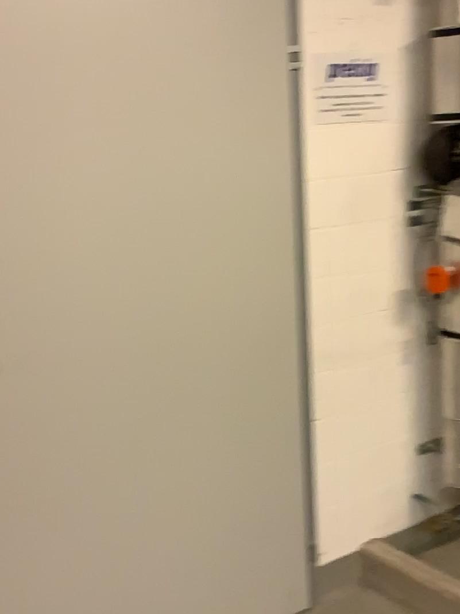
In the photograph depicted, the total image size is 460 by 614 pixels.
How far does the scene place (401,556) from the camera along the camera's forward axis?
9.67 ft

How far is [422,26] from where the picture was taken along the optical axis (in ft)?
9.40

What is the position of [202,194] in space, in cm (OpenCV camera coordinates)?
(-7, -30, 246)

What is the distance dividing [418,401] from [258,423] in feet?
2.30

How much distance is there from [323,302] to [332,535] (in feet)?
2.55

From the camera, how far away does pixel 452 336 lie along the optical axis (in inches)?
114

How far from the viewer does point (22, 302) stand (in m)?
2.20

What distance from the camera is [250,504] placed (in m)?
2.73

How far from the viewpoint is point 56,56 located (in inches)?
85.0

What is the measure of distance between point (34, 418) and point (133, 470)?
13.3 inches

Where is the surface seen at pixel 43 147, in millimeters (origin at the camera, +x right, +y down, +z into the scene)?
(-438, -376, 2177)

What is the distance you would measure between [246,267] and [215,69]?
550 mm

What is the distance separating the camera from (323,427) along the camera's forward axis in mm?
2866

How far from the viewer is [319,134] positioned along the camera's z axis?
105 inches

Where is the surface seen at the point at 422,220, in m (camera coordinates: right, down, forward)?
(0.63, -0.28, 2.99)

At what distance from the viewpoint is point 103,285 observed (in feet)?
7.64
